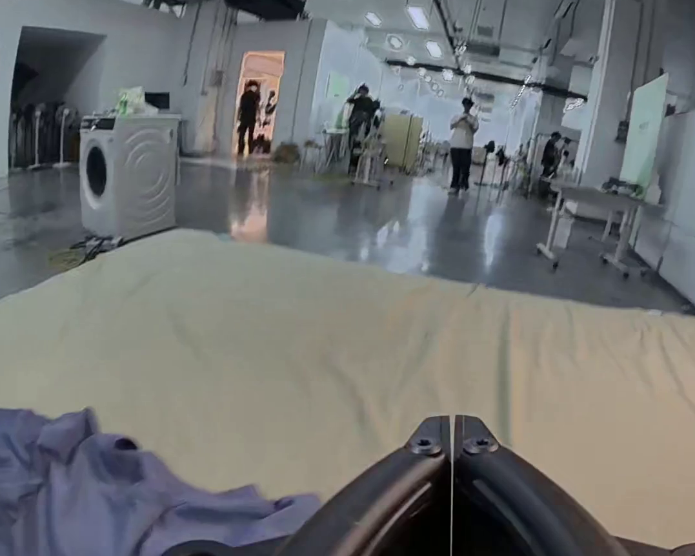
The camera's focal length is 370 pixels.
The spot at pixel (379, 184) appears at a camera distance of 538.0 cm.
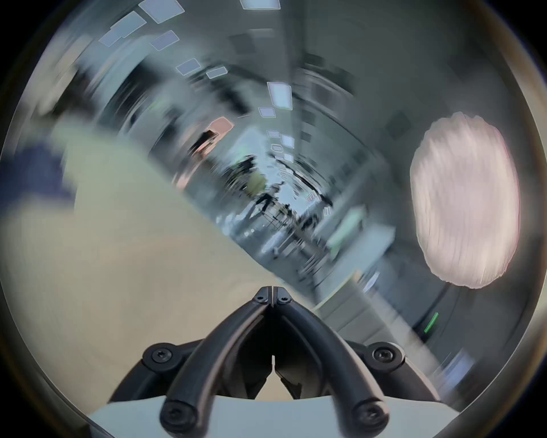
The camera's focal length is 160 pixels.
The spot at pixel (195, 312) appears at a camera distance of 38.5 cm.
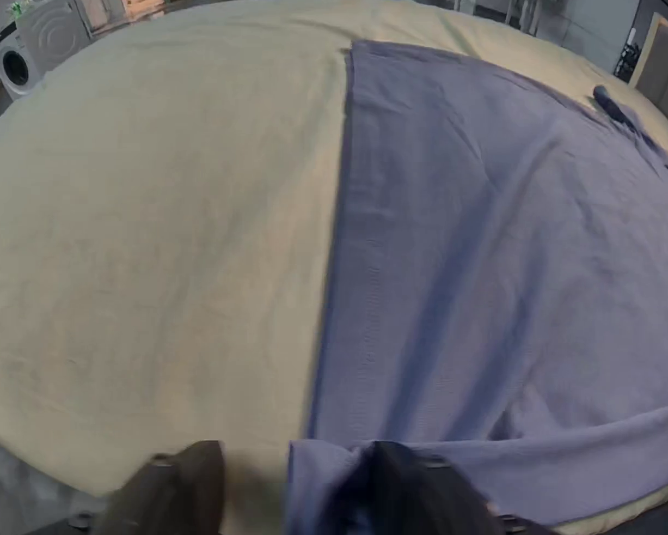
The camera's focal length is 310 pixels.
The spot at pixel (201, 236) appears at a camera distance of 15.4 cm.
